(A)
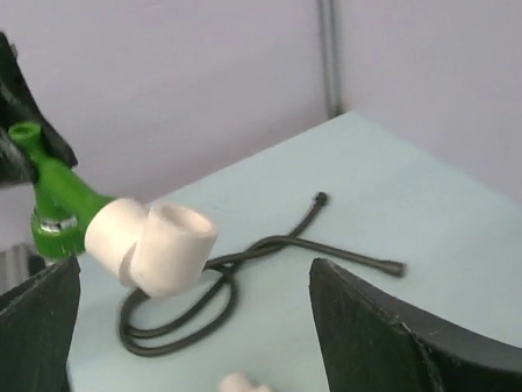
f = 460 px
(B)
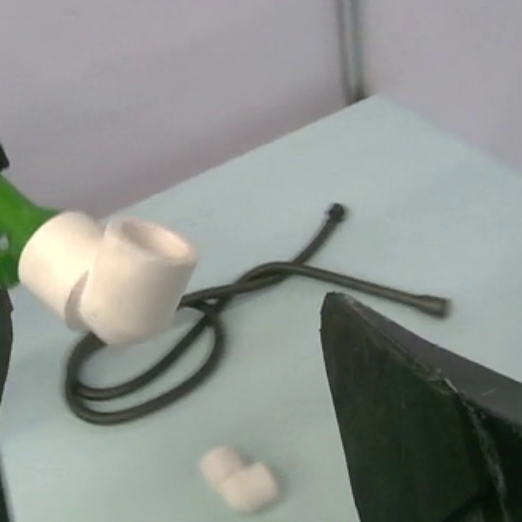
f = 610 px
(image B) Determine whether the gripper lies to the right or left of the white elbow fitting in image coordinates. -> right
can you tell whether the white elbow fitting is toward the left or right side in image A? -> left
